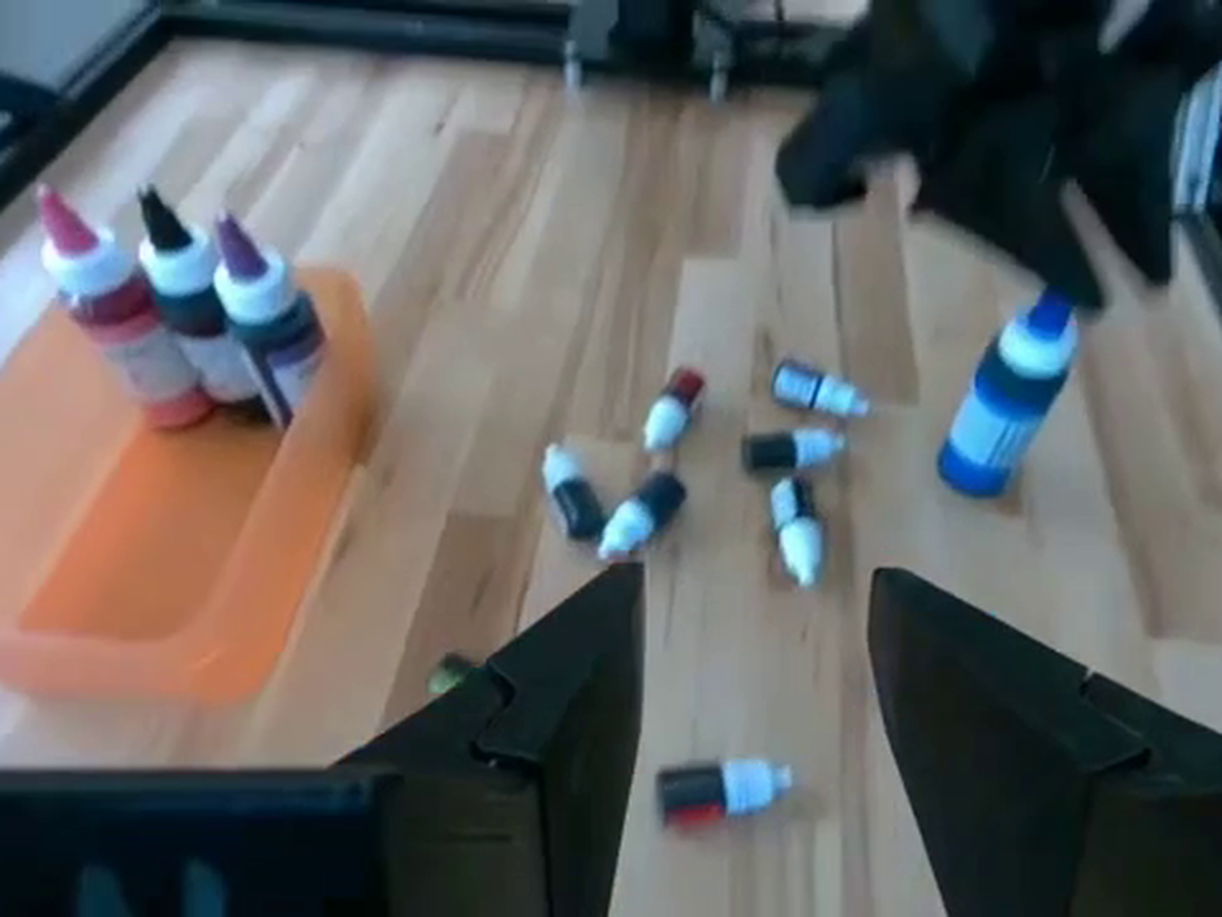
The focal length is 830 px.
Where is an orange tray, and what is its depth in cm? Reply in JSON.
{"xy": [98, 546], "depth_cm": 35.4}
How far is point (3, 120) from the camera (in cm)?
50.7
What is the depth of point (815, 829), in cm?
30.0
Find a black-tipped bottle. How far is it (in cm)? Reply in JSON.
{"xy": [176, 250], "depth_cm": 32.5}
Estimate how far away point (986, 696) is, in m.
0.074
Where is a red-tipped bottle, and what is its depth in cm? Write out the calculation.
Pixel: (92, 268)
Edge pixels: (46, 187), (181, 427)
Span in the image = sqrt((181 - 46)^2 + (427 - 187)^2) = 275 px
Physical span: about 11.4 cm
Distance from the camera = focal length * physical span / span in the image = 830 * 11.4 / 275 = 34.4 cm
